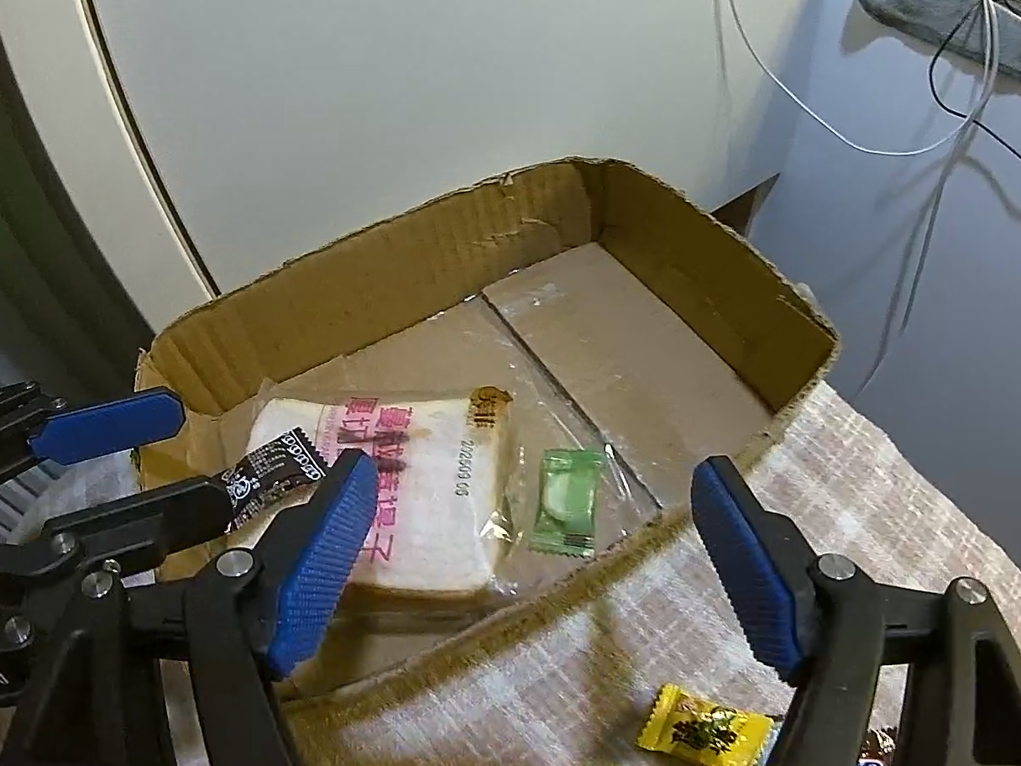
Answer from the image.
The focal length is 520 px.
- closest to lens, the little green candy packet at [568, 501] or the yellow candy packet at [704, 732]: The yellow candy packet.
- required jaw opening for the little green candy packet at [568, 501]: 24mm.
- measured distance the checked cloth-covered bench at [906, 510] to the yellow candy packet at [704, 732]: 139mm.
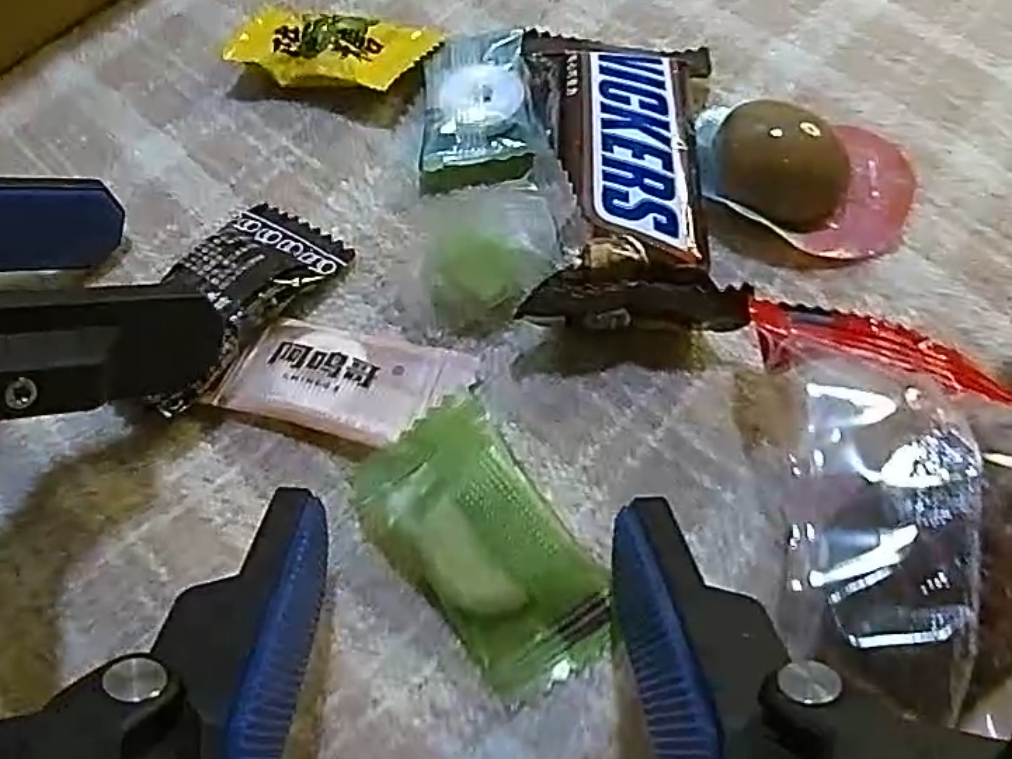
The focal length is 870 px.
- required jaw opening for the green sachet: 24mm.
